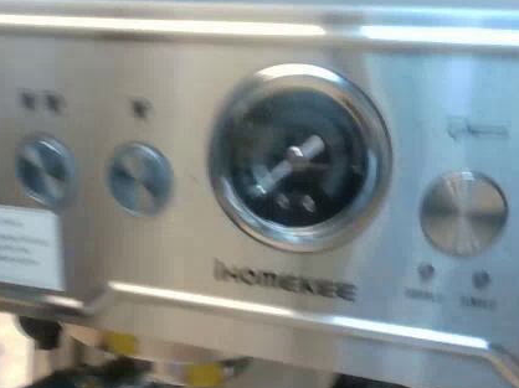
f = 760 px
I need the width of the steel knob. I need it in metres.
roughly 0.019 metres

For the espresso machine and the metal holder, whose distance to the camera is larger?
the metal holder

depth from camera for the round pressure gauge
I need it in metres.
roughly 0.192 metres

